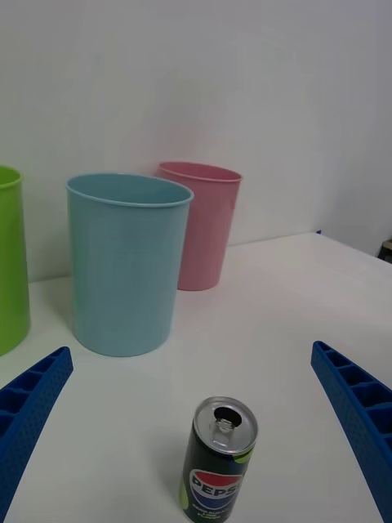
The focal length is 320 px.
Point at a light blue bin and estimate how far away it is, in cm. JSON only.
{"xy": [126, 262], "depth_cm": 38.4}
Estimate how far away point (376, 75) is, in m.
0.910
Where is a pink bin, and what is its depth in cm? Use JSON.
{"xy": [203, 222], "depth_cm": 57.6}
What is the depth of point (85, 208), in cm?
36.0
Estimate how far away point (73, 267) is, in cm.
41.9
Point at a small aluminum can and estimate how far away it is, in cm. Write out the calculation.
Location: (219, 468)
Edge pixels: (185, 454), (247, 467)
Size in the image = sqrt((247 - 185)^2 + (467 - 454)^2) = 63 px
Real size: about 5.1 cm
Depth = focal length * real size / size in the image = 320 * 5.1 / 63 = 25.9 cm
